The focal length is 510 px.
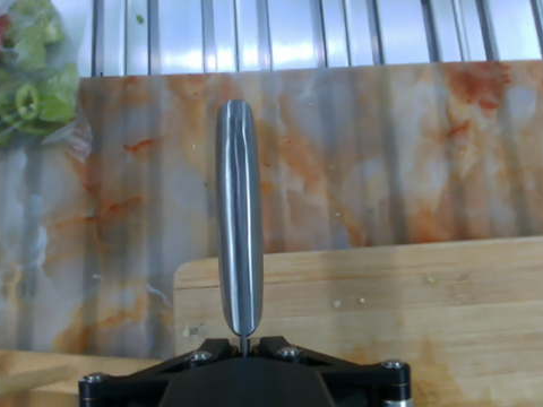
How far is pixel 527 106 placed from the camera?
1.199ft

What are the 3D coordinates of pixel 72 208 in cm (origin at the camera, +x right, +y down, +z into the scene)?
(-13.2, 0.3, 33.6)

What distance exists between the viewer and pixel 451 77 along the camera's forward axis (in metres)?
0.369

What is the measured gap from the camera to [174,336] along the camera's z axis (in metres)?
0.303

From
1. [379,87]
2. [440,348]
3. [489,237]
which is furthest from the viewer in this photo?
[379,87]

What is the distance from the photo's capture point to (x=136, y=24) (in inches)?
14.74

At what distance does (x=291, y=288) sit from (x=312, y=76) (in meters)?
0.154

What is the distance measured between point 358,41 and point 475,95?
91 mm

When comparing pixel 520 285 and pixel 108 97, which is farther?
pixel 108 97

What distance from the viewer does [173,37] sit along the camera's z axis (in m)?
0.372

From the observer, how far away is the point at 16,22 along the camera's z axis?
1.107ft

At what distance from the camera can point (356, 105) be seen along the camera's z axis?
1.188ft

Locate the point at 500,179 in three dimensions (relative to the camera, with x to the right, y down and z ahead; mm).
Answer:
(153, -16, 351)

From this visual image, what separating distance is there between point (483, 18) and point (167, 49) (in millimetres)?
231

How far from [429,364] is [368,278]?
59 millimetres

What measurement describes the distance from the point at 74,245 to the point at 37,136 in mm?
79

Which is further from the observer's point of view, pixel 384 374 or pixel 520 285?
pixel 520 285

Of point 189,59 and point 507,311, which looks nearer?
point 507,311

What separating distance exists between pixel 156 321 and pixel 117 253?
5.1 centimetres

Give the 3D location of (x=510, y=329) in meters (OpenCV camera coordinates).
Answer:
(0.141, 0.074, 0.308)

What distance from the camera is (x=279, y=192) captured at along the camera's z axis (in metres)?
0.344

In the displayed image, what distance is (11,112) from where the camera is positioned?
0.325 metres

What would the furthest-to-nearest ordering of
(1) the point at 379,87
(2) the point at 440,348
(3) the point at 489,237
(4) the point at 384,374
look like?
(1) the point at 379,87, (3) the point at 489,237, (2) the point at 440,348, (4) the point at 384,374
